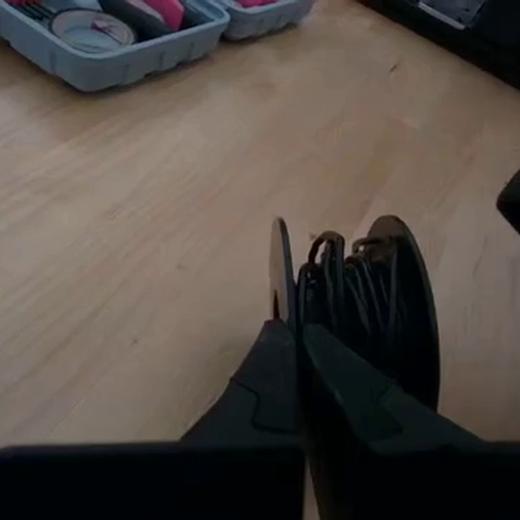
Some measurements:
**how far ahead along the gripper direction is the small round black reel located at (x=360, y=295)**
Roughly 0.023 m.

**Which way, and how far, should the hand shift sideways to be centered on the small round black reel located at (x=360, y=295)?**
0.019 m to the right.

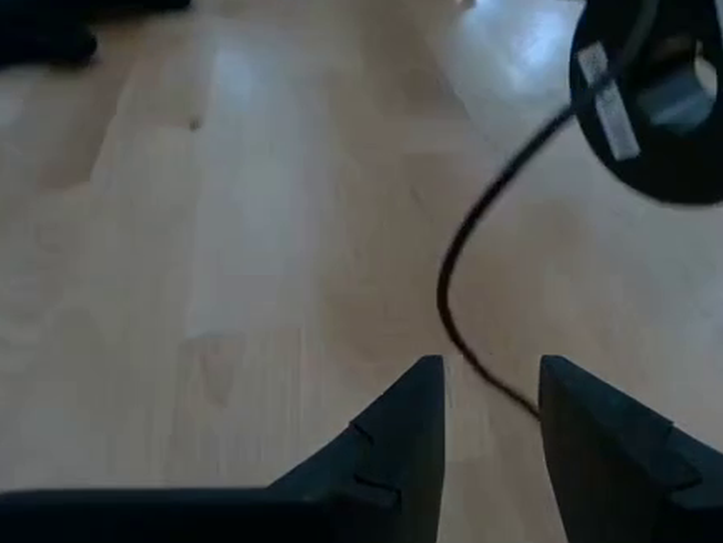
**how far ahead along the gripper direction is the spool located at (x=718, y=82)**
Roughly 0.045 m.

**Which way, and how far, should the hand shift sideways to be centered on the spool located at (x=718, y=82)?**
0.058 m to the right.

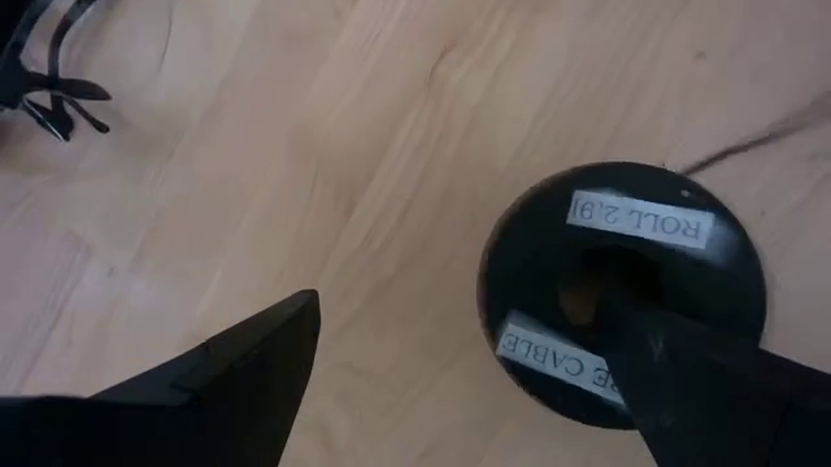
**how far ahead along the gripper direction is the black spool located at (x=526, y=270)**
Roughly 0.019 m.

**Which way, and how far, should the hand shift sideways to be centered on the black spool located at (x=526, y=270)?**
0.022 m to the right.

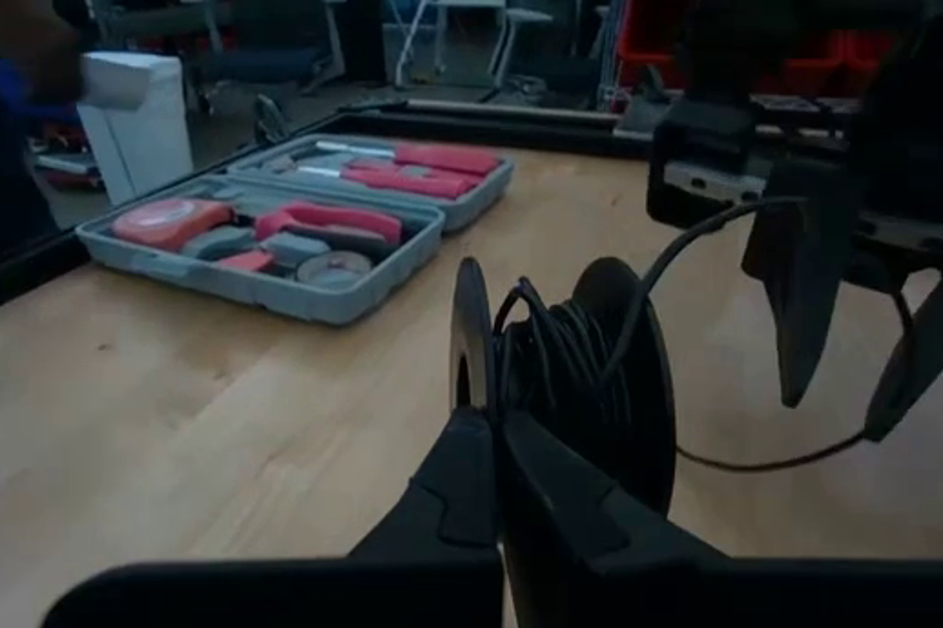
**how far ahead along the gripper direction is the small black spool located at (x=560, y=373)**
Roughly 0.018 m.

**Which way, and how far, should the hand shift sideways to be centered on the small black spool located at (x=560, y=373)?**
0.014 m to the right.

